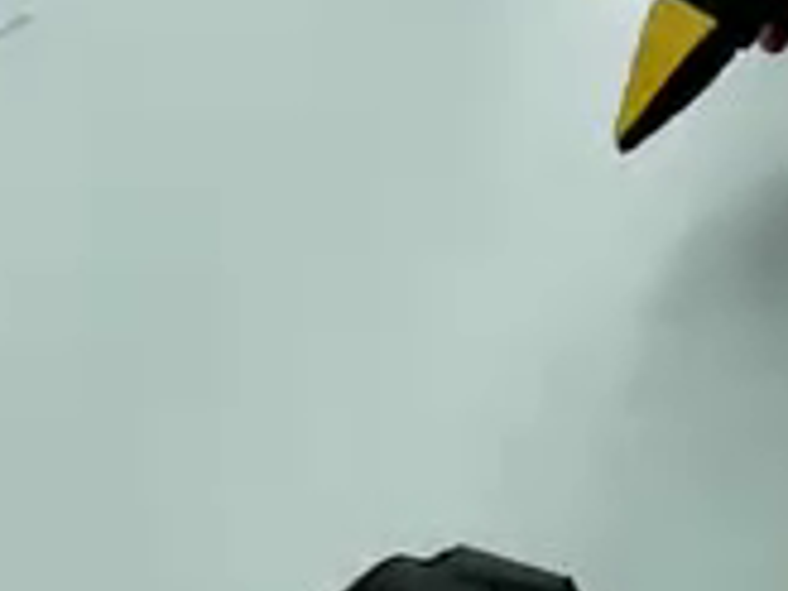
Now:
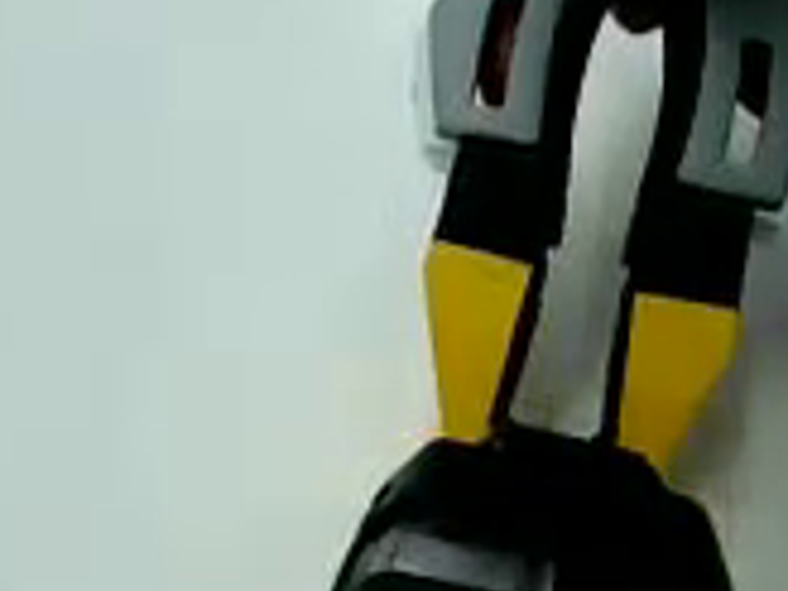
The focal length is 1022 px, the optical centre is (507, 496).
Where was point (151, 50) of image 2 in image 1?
[284, 162]
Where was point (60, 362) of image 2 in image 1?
[174, 440]
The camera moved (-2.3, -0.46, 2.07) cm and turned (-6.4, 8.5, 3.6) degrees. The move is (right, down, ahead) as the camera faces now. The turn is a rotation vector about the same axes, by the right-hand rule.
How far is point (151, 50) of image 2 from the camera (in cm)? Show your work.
Match in image 1: (284, 162)
Lens distortion: too large to triangulate
Estimated depth ≈ 30.8 cm
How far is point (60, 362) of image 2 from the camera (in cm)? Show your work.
Match in image 1: (174, 440)
Lens distortion: too large to triangulate
Estimated depth ≈ 22.2 cm
